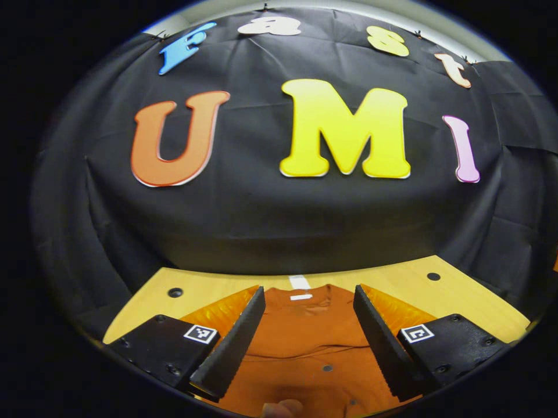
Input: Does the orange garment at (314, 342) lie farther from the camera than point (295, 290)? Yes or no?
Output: no
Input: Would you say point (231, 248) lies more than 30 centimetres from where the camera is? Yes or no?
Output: yes
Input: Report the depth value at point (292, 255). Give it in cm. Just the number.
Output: 51.2
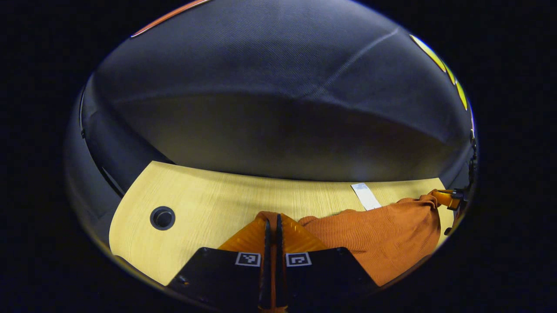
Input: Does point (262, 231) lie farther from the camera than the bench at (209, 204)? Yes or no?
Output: no
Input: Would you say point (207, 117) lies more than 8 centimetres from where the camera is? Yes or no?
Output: yes
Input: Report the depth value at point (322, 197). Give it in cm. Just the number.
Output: 26.3
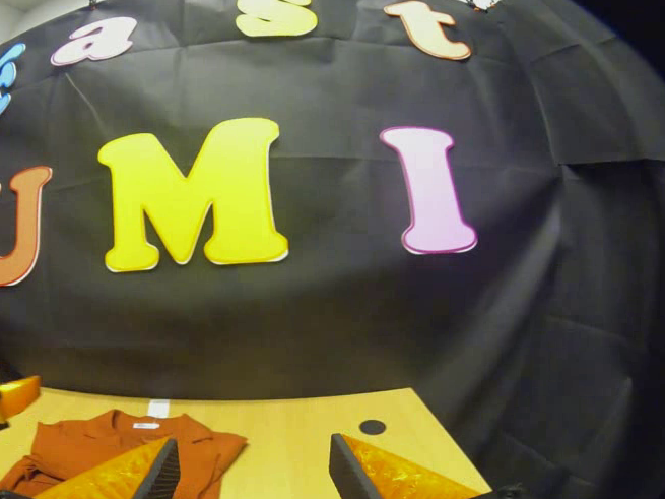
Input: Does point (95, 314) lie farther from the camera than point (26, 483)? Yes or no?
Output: yes
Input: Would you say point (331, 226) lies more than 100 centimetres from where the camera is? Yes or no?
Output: no
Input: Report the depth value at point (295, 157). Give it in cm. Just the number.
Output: 60.7
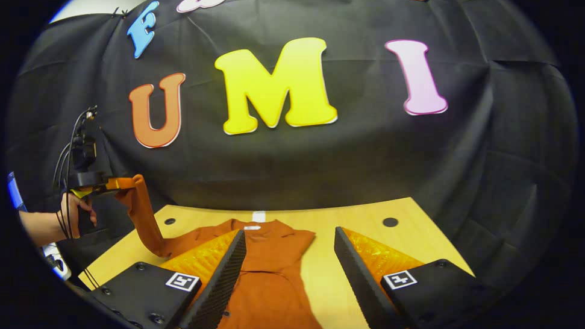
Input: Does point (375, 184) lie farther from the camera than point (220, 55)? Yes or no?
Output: yes
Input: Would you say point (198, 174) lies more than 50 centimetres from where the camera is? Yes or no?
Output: yes
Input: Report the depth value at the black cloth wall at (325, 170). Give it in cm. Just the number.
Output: 62.6
